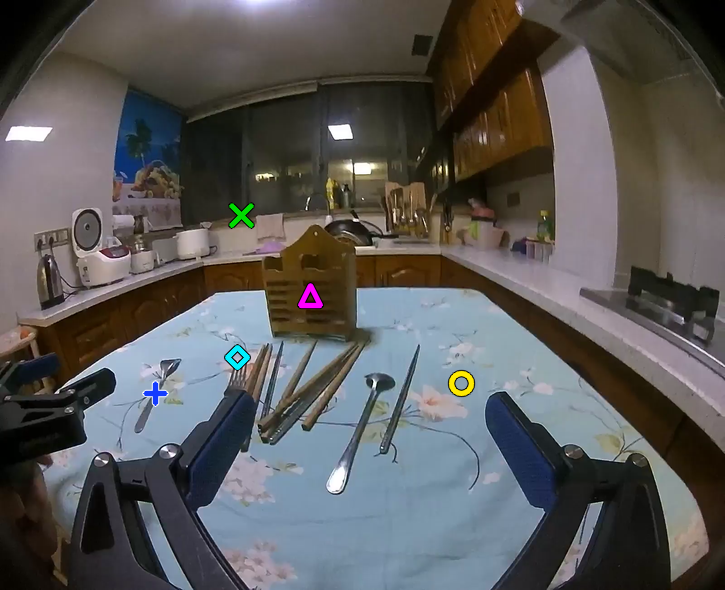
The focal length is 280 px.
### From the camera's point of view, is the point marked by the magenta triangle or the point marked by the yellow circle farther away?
the point marked by the magenta triangle

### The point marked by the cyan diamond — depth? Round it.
0.39 m

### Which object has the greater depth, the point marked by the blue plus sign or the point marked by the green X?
the point marked by the green X

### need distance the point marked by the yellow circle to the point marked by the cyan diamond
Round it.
0.32 m

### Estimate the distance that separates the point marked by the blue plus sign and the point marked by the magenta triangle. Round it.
0.28 m

